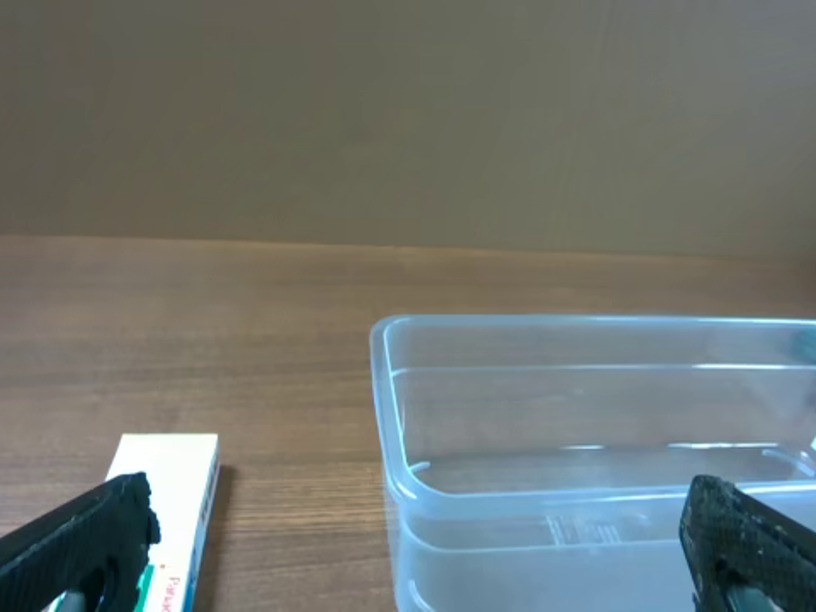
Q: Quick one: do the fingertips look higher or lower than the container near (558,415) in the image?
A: lower
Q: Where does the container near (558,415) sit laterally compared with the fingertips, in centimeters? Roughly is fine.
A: 9 to the right
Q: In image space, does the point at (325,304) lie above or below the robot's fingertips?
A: above
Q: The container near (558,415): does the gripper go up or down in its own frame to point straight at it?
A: down
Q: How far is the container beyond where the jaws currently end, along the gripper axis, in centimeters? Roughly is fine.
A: 21
